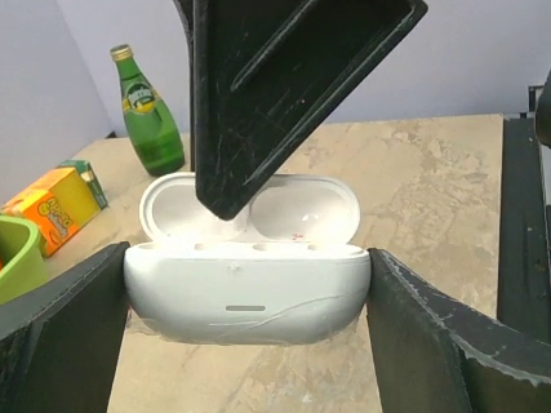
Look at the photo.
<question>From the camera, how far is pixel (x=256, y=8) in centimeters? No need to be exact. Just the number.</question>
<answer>13</answer>
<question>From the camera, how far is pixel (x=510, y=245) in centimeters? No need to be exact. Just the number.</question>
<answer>45</answer>
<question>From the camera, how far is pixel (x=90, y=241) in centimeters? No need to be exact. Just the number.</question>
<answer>63</answer>
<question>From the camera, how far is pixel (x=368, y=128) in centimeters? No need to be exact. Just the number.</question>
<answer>69</answer>
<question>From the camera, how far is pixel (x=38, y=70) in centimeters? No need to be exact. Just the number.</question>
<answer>82</answer>
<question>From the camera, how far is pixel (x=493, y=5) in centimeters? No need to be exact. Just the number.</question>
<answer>61</answer>
